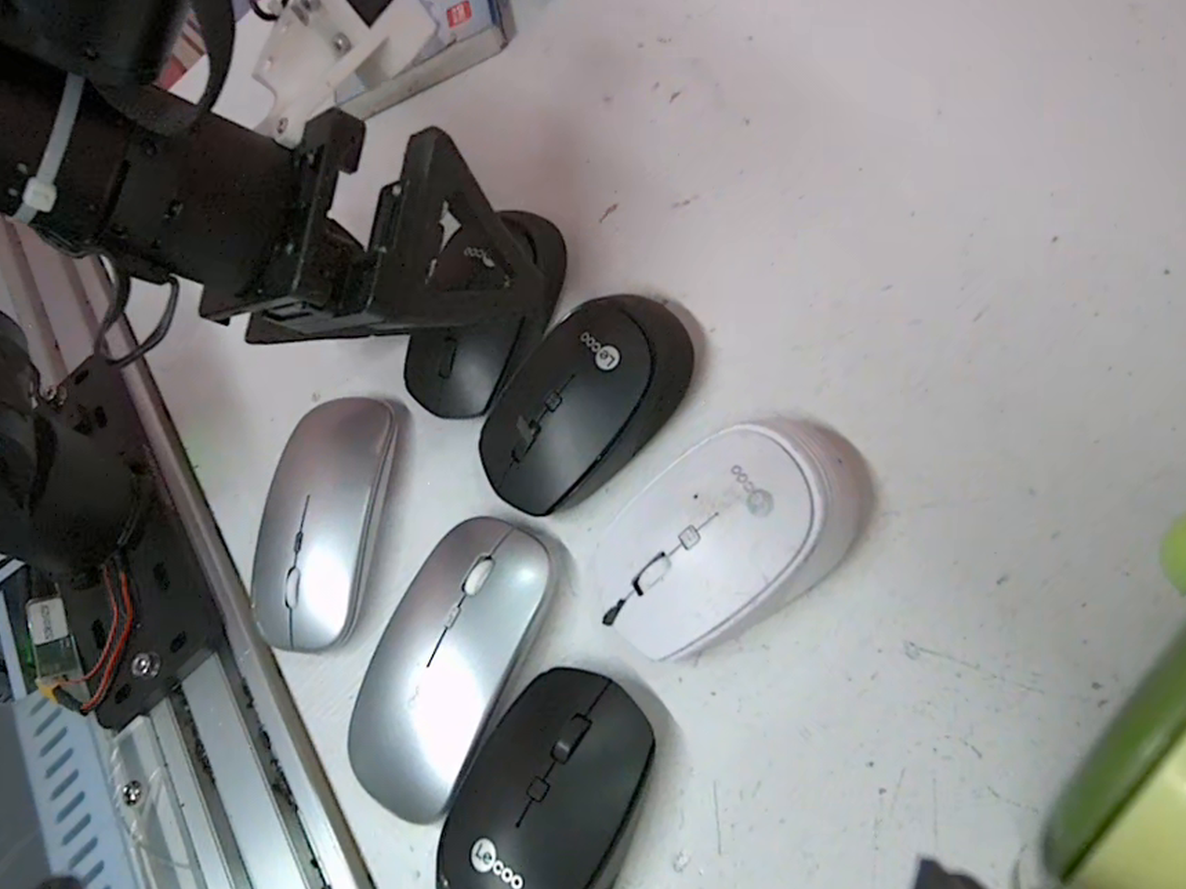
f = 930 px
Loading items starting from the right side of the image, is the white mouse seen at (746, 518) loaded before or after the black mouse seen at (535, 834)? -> before
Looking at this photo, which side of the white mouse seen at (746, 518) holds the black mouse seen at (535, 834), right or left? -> left
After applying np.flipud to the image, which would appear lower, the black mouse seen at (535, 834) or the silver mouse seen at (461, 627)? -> the silver mouse
